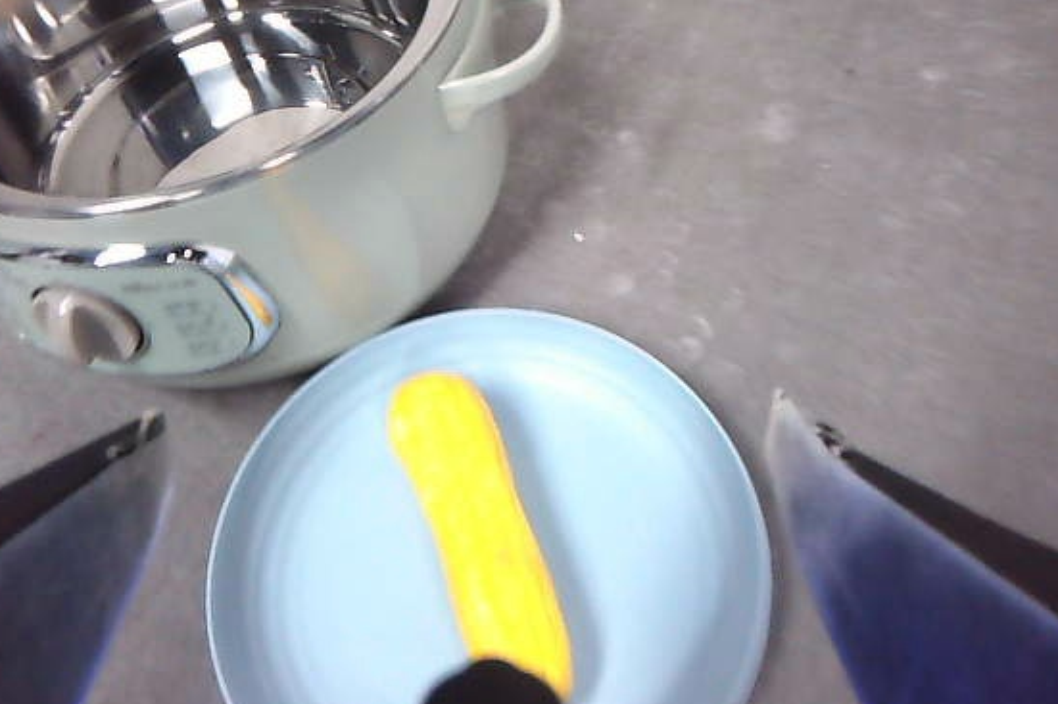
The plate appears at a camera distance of 13.2 inches.
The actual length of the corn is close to 4.4 inches.
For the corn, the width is 1.3 inches.
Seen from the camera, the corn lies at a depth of 11.9 inches.
